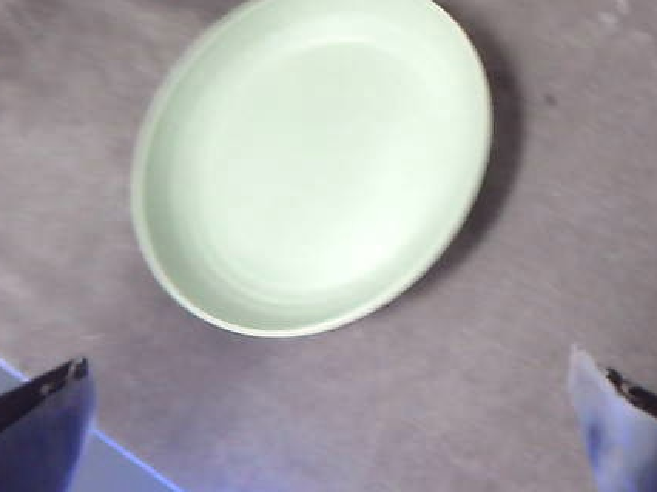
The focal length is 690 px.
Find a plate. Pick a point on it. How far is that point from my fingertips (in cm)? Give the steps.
Where the fingertips would meet: at (338, 377), depth ≈ 13.4 cm
Plate: at (312, 153), depth ≈ 38.0 cm
Forward = object depth - fingertip depth = 38.0 - 13.4 = 24.6 cm
Right of the fingertips ≈ -1.5 cm
Down from the fingertips ≈ -7.5 cm
Total distance = sqrt(forward^2 + right^2 + down^2) = sqrt(24.6^2 + (-1.5)^2 + (-7.5)^2) = 25.8 cm
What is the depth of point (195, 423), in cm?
36.3
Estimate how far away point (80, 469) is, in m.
0.387
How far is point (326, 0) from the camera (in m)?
0.382
